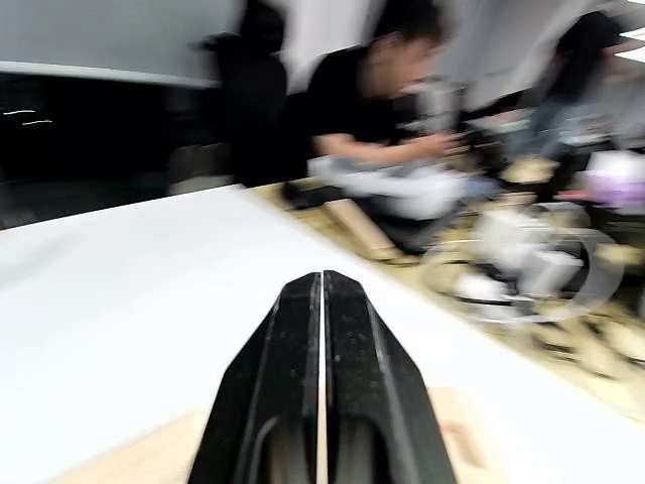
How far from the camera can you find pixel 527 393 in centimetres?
31.5

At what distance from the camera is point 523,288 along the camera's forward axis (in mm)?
439

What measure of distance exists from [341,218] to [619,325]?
472 mm

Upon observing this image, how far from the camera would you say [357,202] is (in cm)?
60.4

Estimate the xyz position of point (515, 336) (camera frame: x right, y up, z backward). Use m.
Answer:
(0.250, -0.100, -0.398)

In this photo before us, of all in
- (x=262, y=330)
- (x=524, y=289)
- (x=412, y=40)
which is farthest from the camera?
(x=412, y=40)

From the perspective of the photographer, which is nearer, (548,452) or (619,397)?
(548,452)

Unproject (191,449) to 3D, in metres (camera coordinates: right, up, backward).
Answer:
(-0.091, -0.132, -0.212)

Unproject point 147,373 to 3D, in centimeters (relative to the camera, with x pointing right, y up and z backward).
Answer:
(-14.5, -9.4, -25.2)

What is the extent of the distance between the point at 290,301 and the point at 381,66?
999mm

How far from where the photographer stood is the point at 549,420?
294 millimetres

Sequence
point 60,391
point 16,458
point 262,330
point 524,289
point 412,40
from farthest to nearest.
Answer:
point 412,40 → point 524,289 → point 60,391 → point 16,458 → point 262,330

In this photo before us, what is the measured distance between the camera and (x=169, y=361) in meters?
0.264

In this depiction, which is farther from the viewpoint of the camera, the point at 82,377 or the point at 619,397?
the point at 619,397

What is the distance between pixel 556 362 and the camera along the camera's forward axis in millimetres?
375

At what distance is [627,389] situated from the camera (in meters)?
0.363

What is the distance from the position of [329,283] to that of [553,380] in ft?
1.255

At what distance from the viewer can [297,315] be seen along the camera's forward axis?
2.81 inches

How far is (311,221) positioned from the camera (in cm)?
55.7

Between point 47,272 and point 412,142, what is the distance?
86.7cm

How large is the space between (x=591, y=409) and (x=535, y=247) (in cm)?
21.6

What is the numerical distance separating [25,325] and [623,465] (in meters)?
0.547
